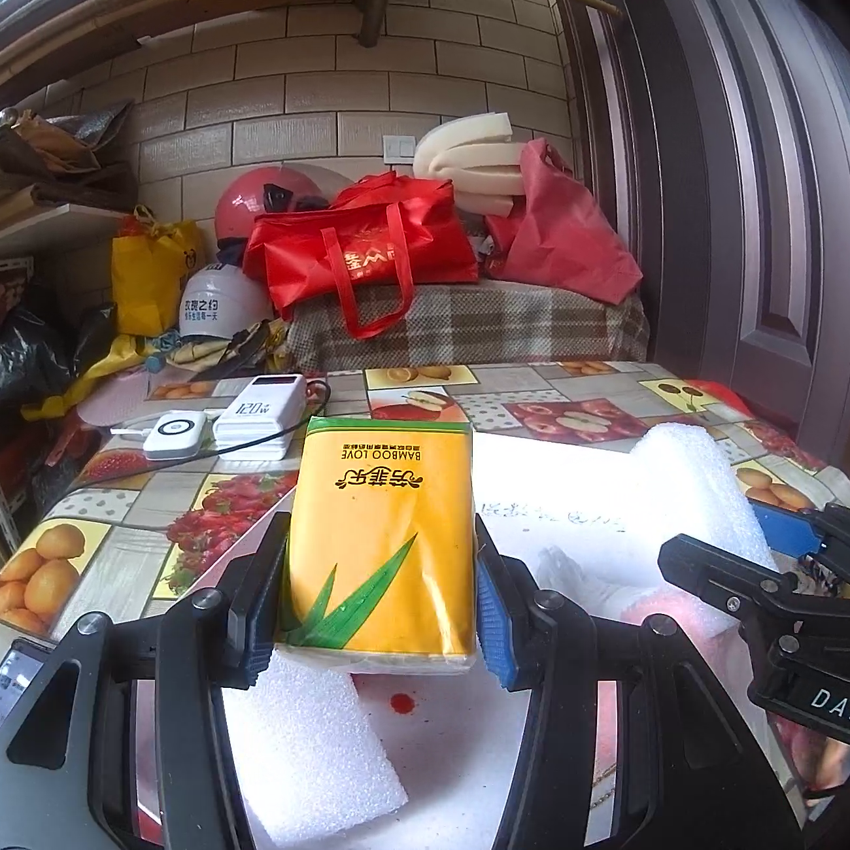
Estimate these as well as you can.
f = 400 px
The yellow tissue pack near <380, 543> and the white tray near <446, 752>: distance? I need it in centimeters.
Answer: Roughly 10.6cm.
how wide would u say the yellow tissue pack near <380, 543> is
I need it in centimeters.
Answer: Best guess: 4.7cm.
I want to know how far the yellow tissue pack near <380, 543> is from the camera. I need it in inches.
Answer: 3.8in or so.
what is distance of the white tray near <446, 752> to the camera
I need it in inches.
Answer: Roughly 4.7in from the viewpoint.
